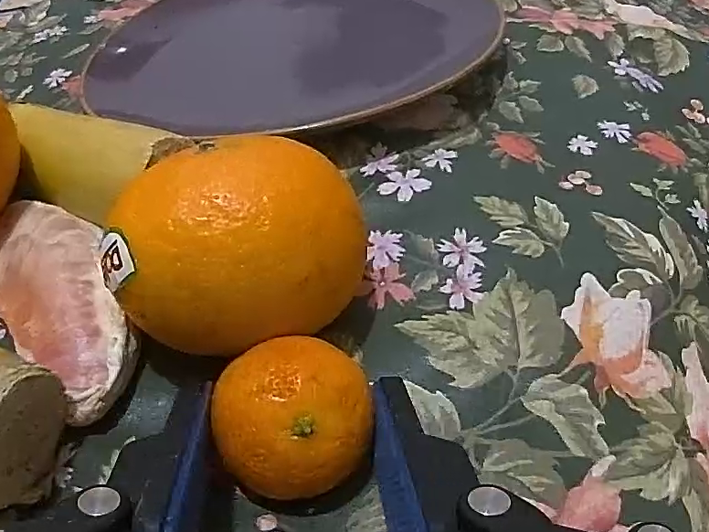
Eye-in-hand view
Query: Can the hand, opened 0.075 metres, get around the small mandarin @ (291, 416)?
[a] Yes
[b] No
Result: a
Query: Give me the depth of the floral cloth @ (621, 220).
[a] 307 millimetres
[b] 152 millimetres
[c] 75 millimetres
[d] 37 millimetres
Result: b
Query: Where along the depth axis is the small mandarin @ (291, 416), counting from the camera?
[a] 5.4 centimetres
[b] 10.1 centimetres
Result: b
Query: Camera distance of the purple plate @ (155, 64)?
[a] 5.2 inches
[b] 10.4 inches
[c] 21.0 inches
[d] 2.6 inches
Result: b
